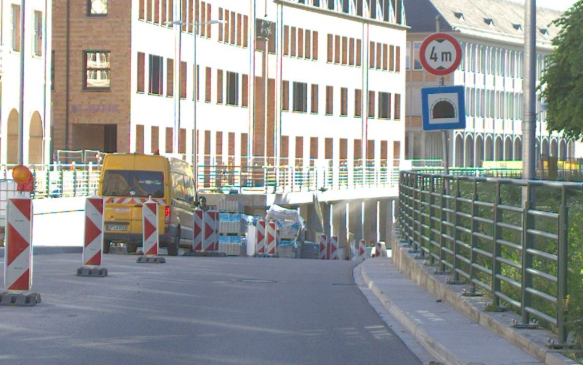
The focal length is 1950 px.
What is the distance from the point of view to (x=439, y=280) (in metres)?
25.8

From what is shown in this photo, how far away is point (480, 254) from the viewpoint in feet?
76.9

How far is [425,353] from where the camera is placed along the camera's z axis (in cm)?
1679

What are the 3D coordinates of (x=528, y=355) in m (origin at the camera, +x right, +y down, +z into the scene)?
(1.86, 1.35, 15.36)

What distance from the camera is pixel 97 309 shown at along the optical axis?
2063 centimetres

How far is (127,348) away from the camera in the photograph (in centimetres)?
1645

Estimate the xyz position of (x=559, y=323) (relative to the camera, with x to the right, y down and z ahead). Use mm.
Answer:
(2416, 1263, 17650)

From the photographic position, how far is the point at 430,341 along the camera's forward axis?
18168 mm

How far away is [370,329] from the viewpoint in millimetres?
19305

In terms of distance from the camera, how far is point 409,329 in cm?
1941

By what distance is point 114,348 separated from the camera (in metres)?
16.4

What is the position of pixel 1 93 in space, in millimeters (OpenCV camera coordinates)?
(-11776, -3564, 79233)
